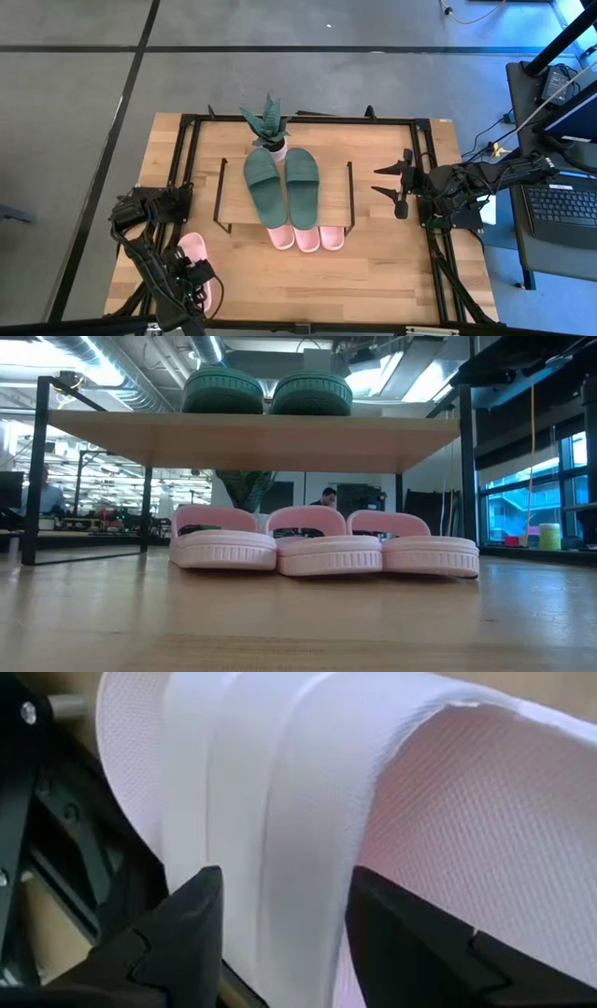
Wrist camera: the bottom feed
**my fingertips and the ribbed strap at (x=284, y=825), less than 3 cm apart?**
yes

